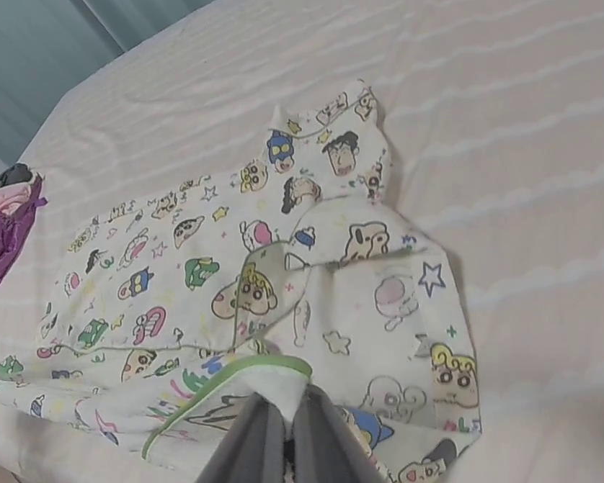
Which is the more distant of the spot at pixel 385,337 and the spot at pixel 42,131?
the spot at pixel 42,131
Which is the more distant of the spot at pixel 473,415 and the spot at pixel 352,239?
the spot at pixel 352,239
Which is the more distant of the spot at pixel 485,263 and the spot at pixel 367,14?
the spot at pixel 367,14
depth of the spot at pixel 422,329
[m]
Roughly 0.267 m from the viewpoint.
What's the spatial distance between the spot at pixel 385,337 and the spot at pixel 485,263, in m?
That's roughly 0.097 m.
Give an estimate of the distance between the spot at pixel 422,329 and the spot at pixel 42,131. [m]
roughly 1.633 m
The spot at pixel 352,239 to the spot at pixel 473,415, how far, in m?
Just about 0.162 m.
